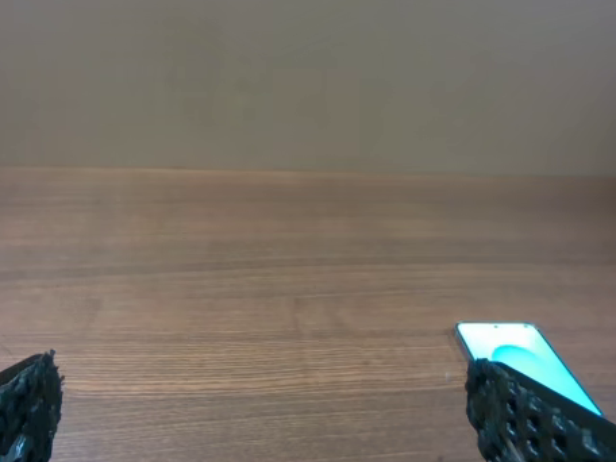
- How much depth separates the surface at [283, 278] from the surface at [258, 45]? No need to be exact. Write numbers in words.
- One hundred twenty-seven millimetres
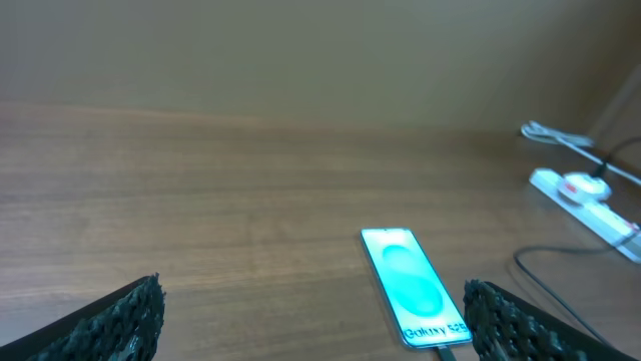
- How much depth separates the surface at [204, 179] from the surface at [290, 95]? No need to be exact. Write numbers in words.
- One hundred eighty-seven millimetres
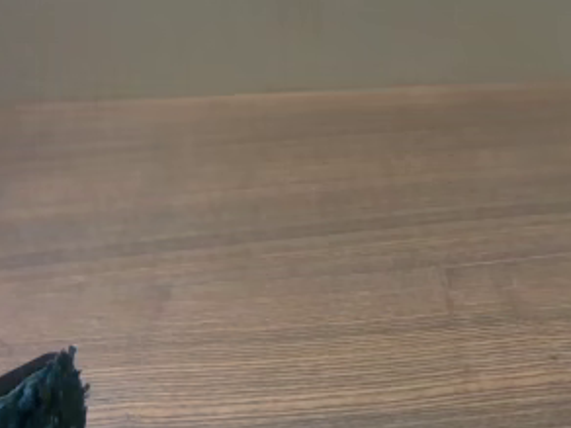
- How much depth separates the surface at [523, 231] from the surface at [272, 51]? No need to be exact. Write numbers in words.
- Two hundred one millimetres
